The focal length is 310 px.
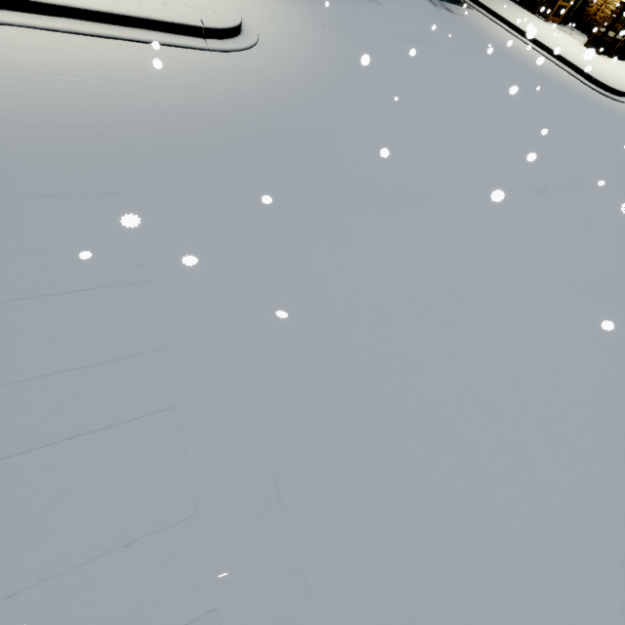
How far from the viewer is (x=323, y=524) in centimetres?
250

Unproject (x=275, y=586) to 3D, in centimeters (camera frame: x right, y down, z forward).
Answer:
(-26, 195, 223)

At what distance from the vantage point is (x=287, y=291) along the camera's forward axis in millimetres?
3658

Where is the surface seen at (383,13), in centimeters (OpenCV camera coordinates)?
(263, -1112, 1161)

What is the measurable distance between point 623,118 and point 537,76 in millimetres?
3578

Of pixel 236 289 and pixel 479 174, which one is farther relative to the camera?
pixel 479 174

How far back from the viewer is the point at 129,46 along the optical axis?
19.0 ft

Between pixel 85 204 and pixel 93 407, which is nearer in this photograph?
pixel 93 407

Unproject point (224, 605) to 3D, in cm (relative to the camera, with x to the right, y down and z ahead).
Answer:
(-59, 198, 210)

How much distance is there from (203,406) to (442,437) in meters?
2.35

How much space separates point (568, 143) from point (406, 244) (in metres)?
8.18

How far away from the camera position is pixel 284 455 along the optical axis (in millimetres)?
2711

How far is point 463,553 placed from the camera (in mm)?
2637

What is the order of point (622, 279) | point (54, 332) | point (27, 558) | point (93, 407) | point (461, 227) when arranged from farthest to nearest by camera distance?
point (622, 279), point (461, 227), point (54, 332), point (93, 407), point (27, 558)

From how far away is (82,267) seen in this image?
3.19 metres

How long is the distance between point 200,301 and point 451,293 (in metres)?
3.26

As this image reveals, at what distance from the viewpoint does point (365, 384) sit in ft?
10.7

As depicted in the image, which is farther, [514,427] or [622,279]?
[622,279]

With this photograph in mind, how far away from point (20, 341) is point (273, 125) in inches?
193

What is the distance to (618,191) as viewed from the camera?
7.82 meters

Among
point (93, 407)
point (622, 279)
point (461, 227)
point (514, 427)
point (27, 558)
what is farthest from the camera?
point (622, 279)

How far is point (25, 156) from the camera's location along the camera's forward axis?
3.77 meters

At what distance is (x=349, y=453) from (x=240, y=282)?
2112 mm
